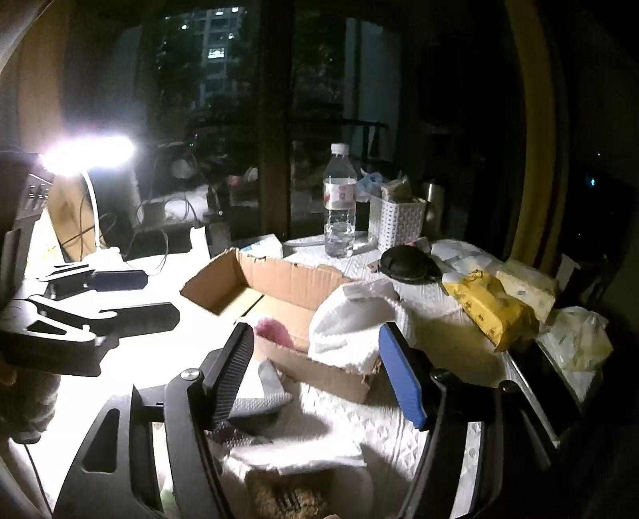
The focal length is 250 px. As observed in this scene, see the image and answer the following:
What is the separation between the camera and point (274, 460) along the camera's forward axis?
0.423 feet

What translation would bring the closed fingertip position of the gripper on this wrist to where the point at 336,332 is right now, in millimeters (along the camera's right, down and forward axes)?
(18, 32, 98)

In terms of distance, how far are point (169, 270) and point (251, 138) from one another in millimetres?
344

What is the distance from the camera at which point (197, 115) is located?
0.442 metres

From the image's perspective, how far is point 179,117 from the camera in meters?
0.429

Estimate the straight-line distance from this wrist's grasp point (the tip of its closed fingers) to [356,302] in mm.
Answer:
101

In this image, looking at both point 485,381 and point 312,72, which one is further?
point 312,72

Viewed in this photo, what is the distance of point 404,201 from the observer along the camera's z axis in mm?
476

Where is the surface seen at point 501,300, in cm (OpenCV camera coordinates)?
(26.8, 5.8, 28.0)

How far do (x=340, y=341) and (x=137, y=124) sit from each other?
2.004 ft

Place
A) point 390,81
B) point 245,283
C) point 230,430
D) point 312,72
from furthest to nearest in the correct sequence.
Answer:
1. point 390,81
2. point 312,72
3. point 245,283
4. point 230,430

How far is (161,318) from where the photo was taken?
0.124 meters

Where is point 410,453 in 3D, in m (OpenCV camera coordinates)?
(0.088, 0.181, 0.165)

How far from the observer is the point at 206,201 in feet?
1.775

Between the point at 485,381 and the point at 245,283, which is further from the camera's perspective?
the point at 245,283

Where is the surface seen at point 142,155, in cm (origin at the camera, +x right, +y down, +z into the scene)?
(-40.8, -24.6, 42.9)

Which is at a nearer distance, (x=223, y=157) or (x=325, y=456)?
(x=325, y=456)

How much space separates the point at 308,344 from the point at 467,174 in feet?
2.644

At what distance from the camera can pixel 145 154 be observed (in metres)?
0.433

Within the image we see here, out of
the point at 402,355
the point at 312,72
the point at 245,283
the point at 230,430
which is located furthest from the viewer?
the point at 312,72

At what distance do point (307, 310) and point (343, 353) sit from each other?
149mm

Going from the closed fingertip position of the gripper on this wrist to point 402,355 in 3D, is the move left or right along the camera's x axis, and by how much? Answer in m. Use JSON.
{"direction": "right", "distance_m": 0.034}

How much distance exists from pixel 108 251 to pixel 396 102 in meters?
0.763

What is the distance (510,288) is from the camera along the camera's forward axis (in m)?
0.306

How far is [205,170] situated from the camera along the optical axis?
509mm

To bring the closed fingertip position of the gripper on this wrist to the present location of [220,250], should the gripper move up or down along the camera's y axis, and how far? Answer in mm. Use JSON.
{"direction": "up", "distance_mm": 56}

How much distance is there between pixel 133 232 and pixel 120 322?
515 mm
